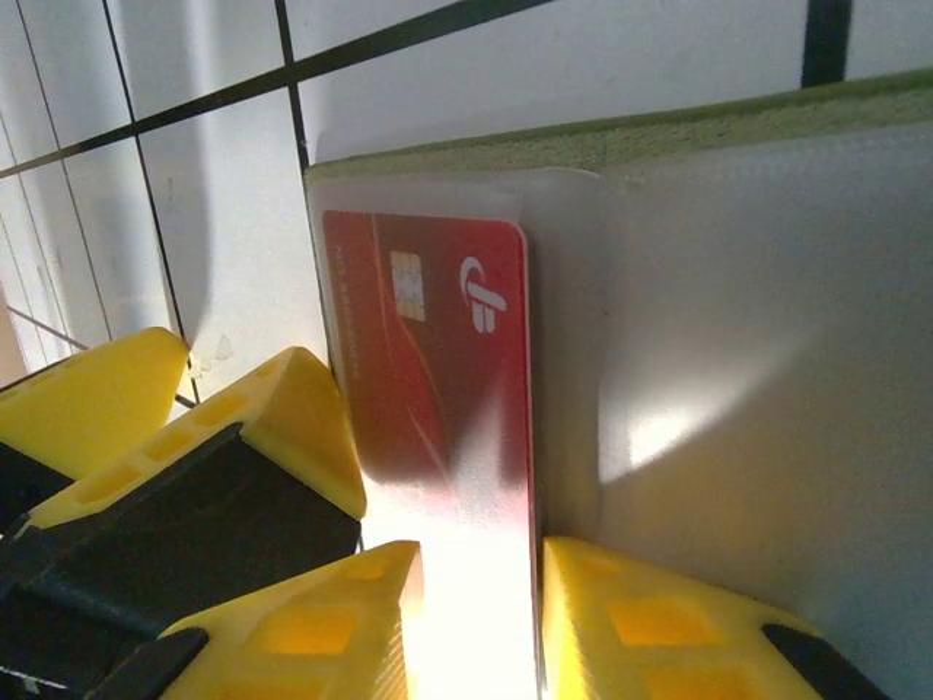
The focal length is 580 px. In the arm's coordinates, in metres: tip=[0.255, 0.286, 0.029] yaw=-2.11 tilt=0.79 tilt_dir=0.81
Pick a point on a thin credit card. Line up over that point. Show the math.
Thin credit card: at (429, 290)
Where the gripper would land: (521, 539)
Gap right in the picture: about -0.019 m
Gap up in the picture: about 0.041 m
Picture right, in the arm's axes = (cos(yaw), sin(yaw)) = (cos(-2.11), sin(-2.11)) = (-0.513, -0.858)
Picture up, in the arm's axes = (-sin(yaw), cos(yaw)) = (0.858, -0.513)
Move = gap right * picture right + gap up * picture up = -0.019 * (-0.513, -0.858) + 0.041 * (0.858, -0.513) = (0.045, -0.005) m
New position = tip + move = (0.255, 0.286) + (0.045, -0.005) = (0.300, 0.281) m
Distance to move = sqrt(0.045^2 + (-0.005)^2) = 0.045 m
Lined up already (within 0.02 m)? 0.045 >= 0.02, so no
